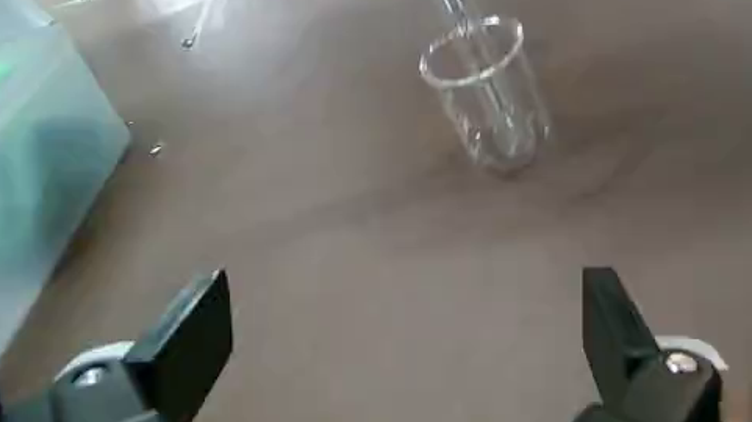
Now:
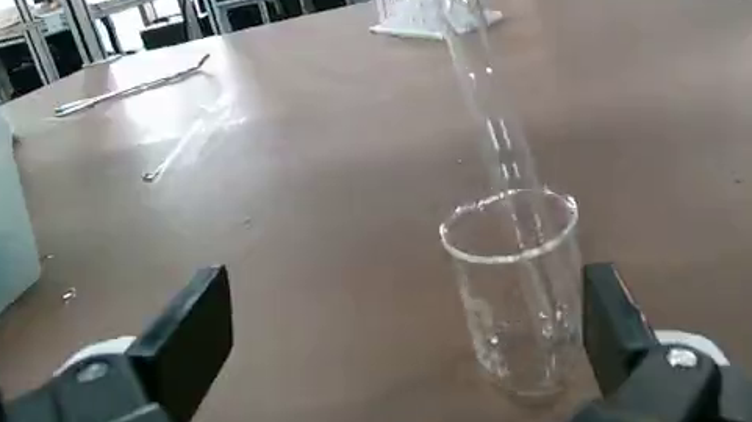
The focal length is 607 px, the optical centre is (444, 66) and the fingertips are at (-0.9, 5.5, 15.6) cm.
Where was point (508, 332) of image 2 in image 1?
[482, 131]
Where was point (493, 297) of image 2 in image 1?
[468, 108]
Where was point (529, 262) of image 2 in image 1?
[485, 83]
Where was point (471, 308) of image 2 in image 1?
[454, 118]
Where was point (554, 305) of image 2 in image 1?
[504, 111]
